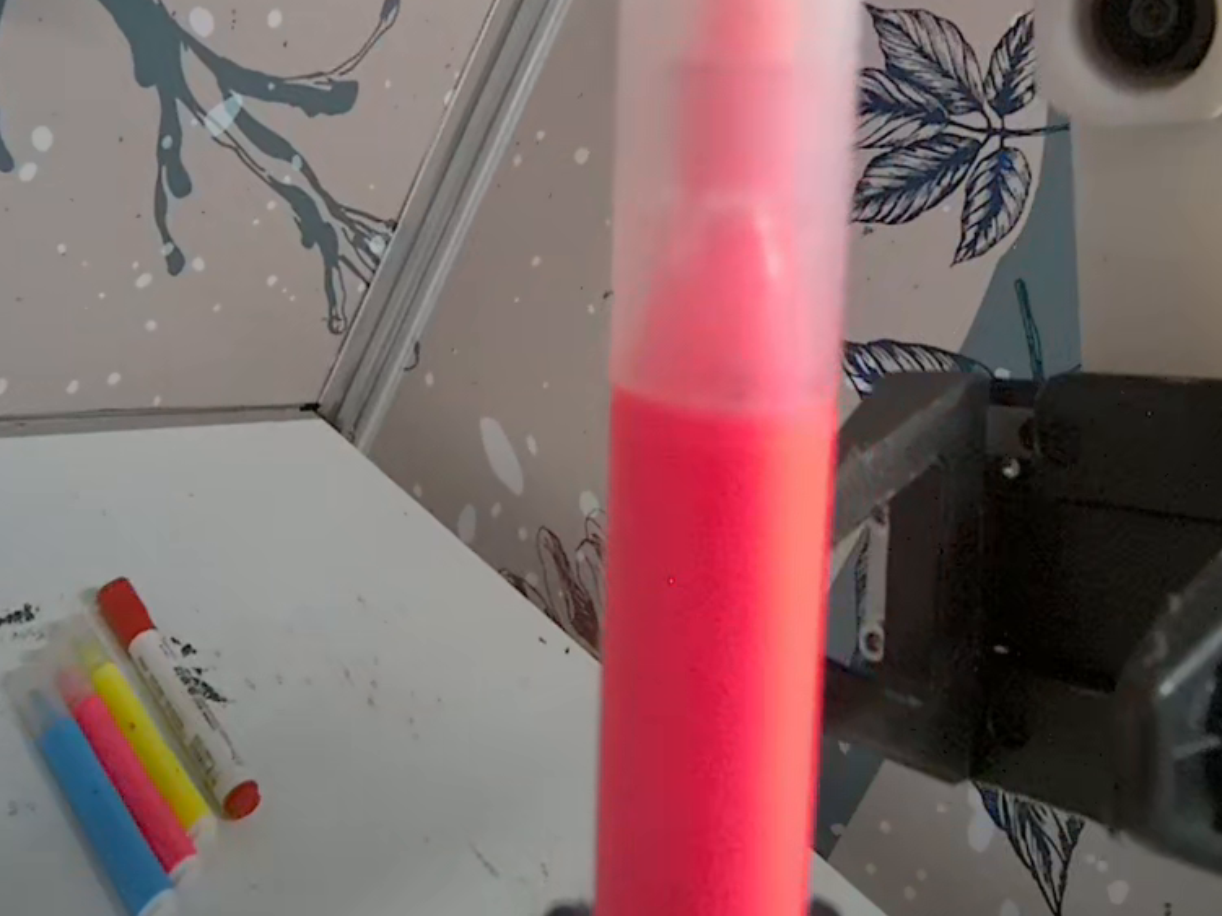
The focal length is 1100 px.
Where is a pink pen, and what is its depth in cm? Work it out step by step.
Pixel: (695, 749)
Endpoints: (613, 530), (826, 540)
Size in the image = sqrt((826 - 613)^2 + (540 - 530)^2) = 213 px
True size ≈ 1.3 cm
Depth = focal length * true size / size in the image = 1100 * 1.3 / 213 = 6.7 cm
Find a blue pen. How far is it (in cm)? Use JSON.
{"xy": [109, 830], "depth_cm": 43.5}
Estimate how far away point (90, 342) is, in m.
0.720
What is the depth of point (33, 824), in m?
0.432
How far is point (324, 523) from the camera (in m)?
0.745
